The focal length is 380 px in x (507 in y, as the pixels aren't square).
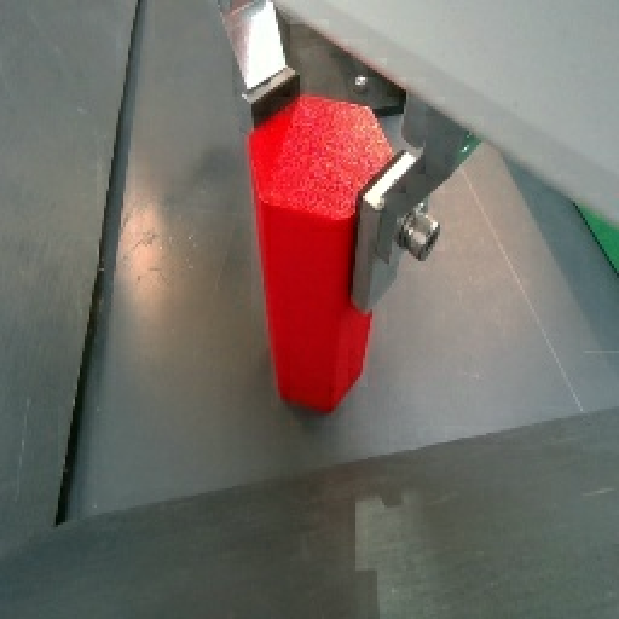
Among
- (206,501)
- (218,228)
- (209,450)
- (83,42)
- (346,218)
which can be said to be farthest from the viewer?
(83,42)

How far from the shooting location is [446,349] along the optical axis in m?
0.206

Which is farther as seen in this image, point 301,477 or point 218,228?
point 218,228

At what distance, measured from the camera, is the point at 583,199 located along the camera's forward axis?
6.2cm

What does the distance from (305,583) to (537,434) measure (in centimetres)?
12.0

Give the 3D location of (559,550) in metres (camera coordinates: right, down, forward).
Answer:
(0.073, 0.051, 0.106)

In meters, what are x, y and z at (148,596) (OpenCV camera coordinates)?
(-0.047, 0.065, 0.113)

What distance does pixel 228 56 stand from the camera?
1.148ft

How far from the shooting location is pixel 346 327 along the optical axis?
152 millimetres

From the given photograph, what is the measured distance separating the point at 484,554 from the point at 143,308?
0.635ft

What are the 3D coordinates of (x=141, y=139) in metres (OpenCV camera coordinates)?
(-0.127, -0.101, 0.297)

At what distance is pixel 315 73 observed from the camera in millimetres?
322

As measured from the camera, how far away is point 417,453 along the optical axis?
0.167 meters

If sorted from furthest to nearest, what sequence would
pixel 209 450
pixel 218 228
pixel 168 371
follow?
1. pixel 218 228
2. pixel 168 371
3. pixel 209 450

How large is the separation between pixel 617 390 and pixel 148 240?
0.907 feet

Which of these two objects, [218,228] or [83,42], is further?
[83,42]

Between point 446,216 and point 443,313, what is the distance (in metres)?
0.061

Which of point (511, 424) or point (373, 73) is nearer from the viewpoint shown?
point (511, 424)

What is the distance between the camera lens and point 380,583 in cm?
10.5

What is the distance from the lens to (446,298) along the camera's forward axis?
0.725 feet

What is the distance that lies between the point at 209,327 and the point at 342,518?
116mm

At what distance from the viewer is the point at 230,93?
0.323 metres

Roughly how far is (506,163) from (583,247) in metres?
0.070
